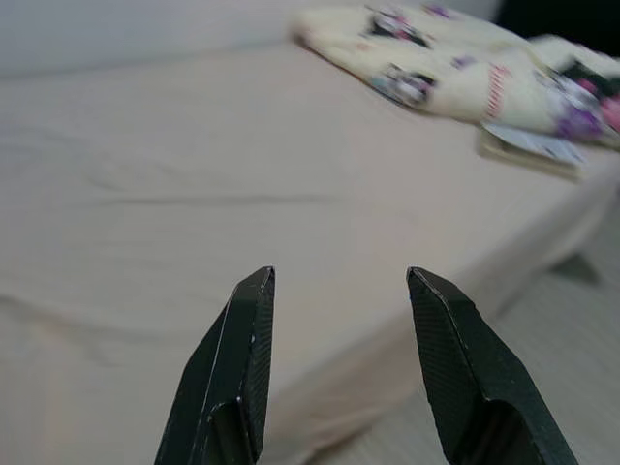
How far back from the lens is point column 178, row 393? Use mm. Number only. 69
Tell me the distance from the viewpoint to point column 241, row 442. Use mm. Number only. 73
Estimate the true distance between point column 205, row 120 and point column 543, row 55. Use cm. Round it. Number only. 88
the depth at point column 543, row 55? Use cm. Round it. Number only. 103
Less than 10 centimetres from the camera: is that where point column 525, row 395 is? Yes.
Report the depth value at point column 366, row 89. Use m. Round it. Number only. 1.03
